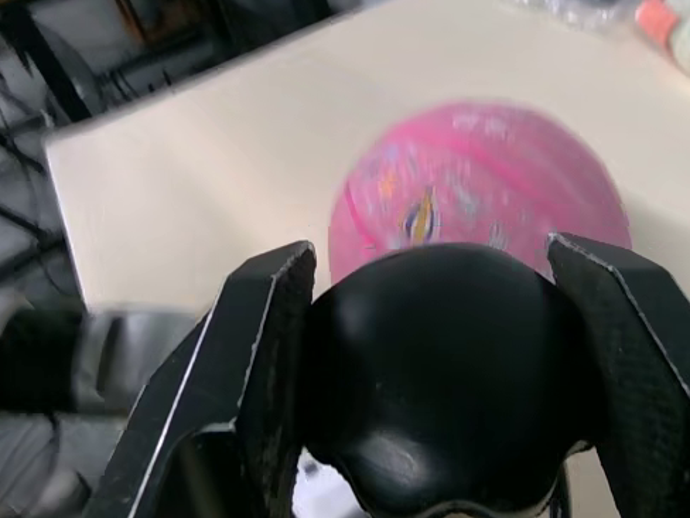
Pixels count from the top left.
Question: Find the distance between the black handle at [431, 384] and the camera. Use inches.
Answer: About 2.8 inches.

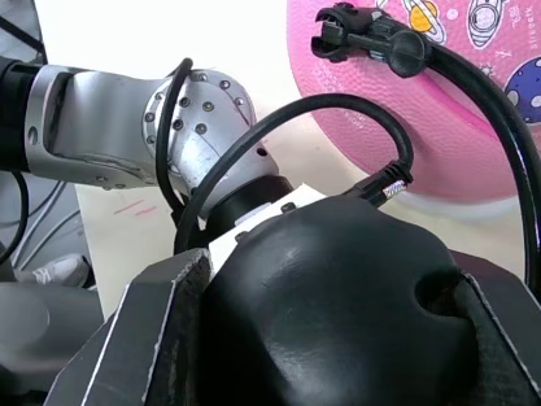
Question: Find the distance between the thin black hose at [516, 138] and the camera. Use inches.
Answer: About 5.6 inches.

